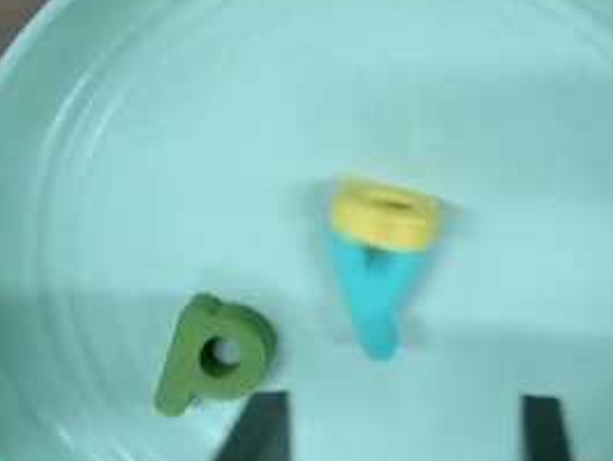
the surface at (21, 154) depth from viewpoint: 21.3 cm
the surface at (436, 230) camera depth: 21.8 cm
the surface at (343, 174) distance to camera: 21.5 cm
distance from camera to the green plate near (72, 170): 21.9 cm
